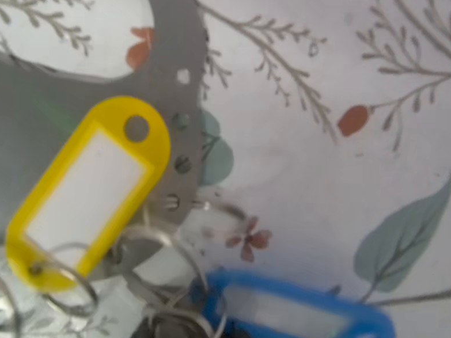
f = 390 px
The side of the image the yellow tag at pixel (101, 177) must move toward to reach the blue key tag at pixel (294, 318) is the right.
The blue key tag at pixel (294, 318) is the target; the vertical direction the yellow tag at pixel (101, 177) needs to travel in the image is down.
